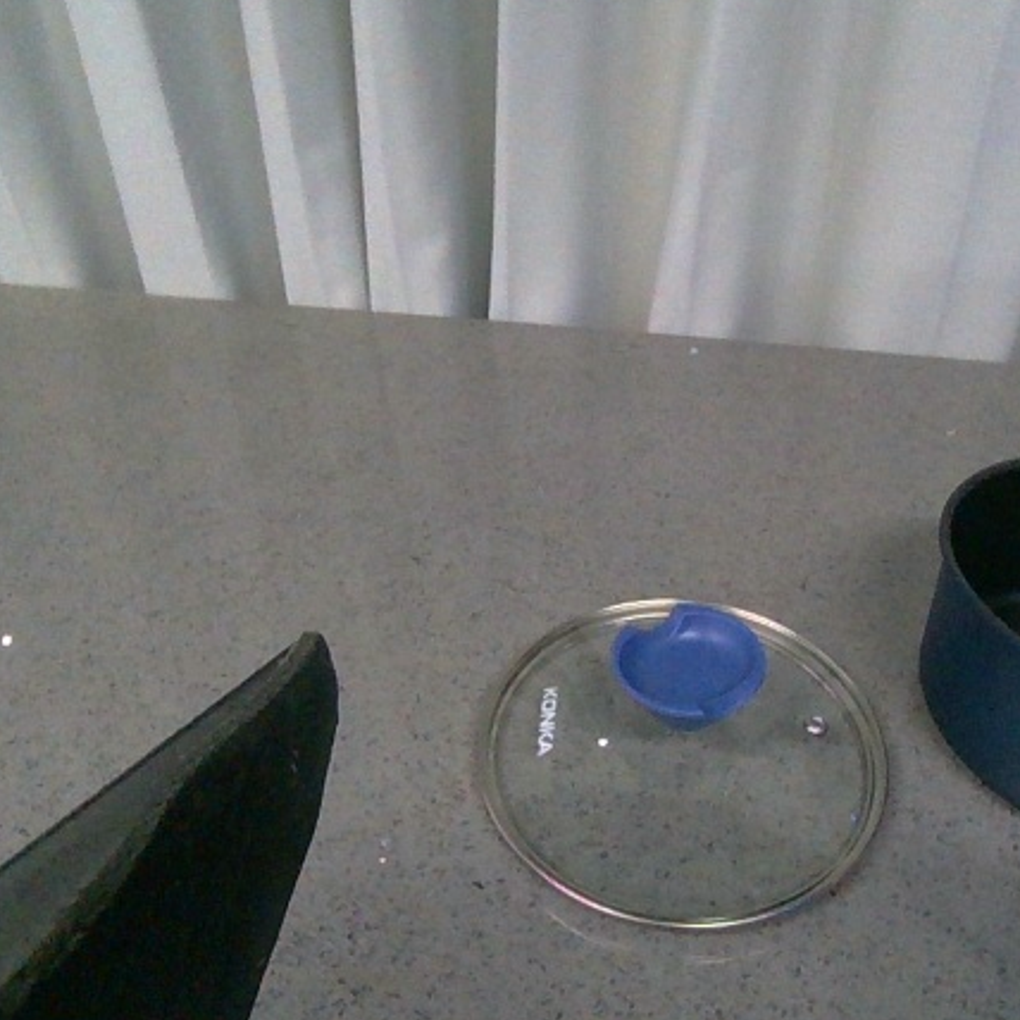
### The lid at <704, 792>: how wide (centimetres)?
16.5 centimetres

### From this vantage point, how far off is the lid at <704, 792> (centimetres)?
38.2 centimetres

